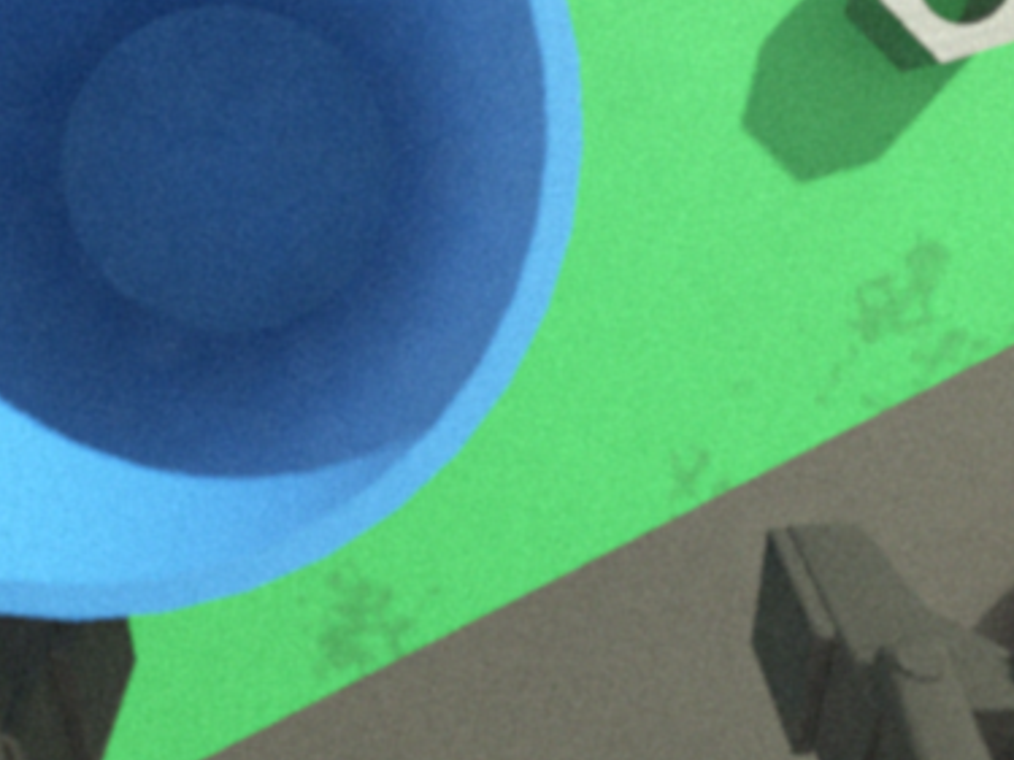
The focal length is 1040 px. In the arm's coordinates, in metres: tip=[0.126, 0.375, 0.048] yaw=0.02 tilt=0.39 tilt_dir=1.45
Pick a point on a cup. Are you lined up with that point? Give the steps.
Cup: pixel (77, 171)
Where the gripper would land: (426, 485)
Offset right in the picture ≈ -0.056 m
Offset up in the picture ≈ 0.055 m
Picture right, in the arm's axes = (cos(yaw), sin(yaw)) = (cos(0.02), sin(0.02)) = (1.000, 0.020)
Picture up, in the arm's axes = (-sin(yaw), cos(yaw)) = (-0.020, 1.000)
Move = offset right × picture right + offset up × picture up = -0.056 × (1.000, 0.020) + 0.055 × (-0.020, 1.000) = (-0.057, 0.054) m
Goal = tip + move = (0.126, 0.375) + (-0.057, 0.054) = (0.069, 0.429) m
Length of the move = √((-0.057)² + 0.054²) = 0.079 m
Lined up (within 0.02 m)? 0.079 ≥ 0.02, so no
